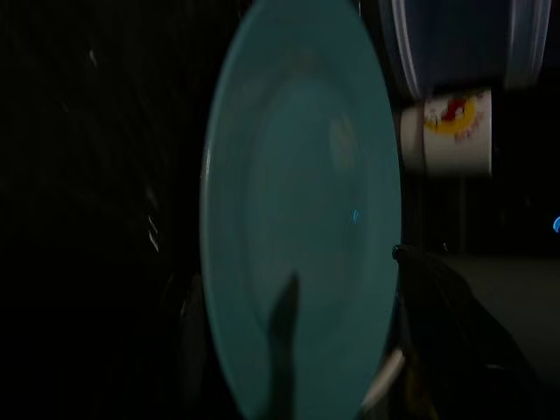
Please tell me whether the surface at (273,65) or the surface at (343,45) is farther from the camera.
the surface at (343,45)
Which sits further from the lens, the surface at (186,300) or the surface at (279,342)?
the surface at (279,342)
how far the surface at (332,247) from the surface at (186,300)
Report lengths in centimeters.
12.9 centimetres
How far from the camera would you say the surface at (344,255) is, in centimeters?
21.8 centimetres
